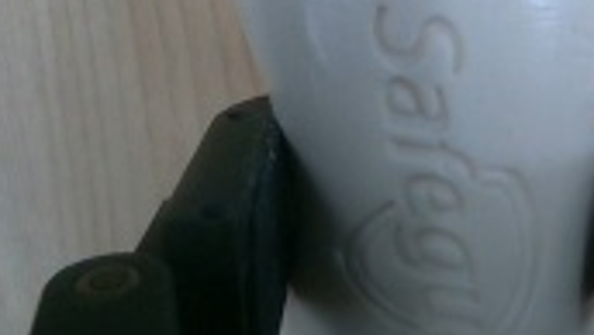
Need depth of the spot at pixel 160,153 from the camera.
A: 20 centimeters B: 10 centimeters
A

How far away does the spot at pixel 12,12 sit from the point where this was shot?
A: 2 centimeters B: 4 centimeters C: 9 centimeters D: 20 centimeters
D

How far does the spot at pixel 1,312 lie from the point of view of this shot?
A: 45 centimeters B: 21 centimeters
B

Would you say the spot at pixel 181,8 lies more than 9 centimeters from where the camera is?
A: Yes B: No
A

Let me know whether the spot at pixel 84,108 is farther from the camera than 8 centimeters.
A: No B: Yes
B

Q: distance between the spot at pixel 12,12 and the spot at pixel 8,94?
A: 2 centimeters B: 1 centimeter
A

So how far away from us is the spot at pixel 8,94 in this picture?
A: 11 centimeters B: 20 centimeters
B

